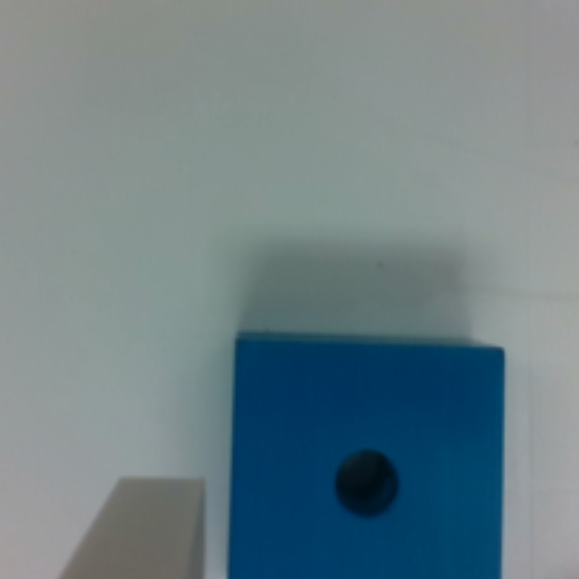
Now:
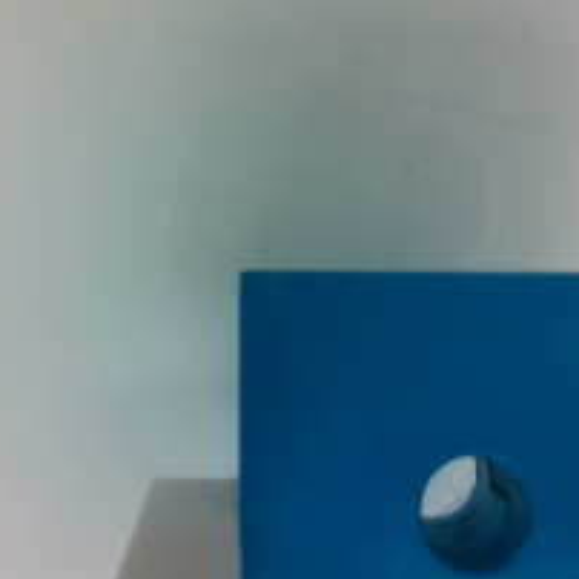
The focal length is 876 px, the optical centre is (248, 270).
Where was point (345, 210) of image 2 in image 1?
[327, 298]
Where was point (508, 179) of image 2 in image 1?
[456, 271]
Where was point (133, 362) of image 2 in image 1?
[161, 422]
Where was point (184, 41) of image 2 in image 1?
[198, 168]
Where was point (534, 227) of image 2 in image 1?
[478, 309]
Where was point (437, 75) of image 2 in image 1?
[397, 191]
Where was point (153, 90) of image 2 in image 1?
[174, 207]
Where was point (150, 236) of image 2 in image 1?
[173, 322]
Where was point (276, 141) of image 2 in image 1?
[271, 245]
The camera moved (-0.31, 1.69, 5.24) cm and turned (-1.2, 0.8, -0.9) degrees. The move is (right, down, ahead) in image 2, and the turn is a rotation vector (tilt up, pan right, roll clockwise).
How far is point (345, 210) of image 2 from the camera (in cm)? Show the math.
Same point in image 1: (327, 298)
Lens distortion: small
With the camera's turn undone = (327, 298) rotated by (1.2, -0.8, 0.9) degrees = (314, 281)
Disparity in y = 281 − 210 = 71 px
Pixels from centre = 281 − 270 = 11 px
Depth = (focal length × move down − pixels from centre × move ahead) ÷ disparity = (876 × 1.69 − 11 × 5.24) ÷ 71 = (1480.44 − 57.64) ÷ 71 = 1422.8 ÷ 71 = 20.0 cm
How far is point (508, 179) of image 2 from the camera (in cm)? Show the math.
Same point in image 1: (456, 271)
Lens distortion: small
With the camera's turn undone = (456, 271) rotated by (1.2, -0.8, 0.9) degrees = (443, 256)
Disparity in y = 256 − 179 = 77 px
Pixels from centre = 256 − 270 = -14 px
Depth = (focal length × move down − pixels from centre × move ahead) ÷ disparity = (876 × 1.69 − (-14) × 5.24) ÷ 77 = (1480.44 − (-73.36)) ÷ 77 = 1553.8 ÷ 77 = 20.2 cm
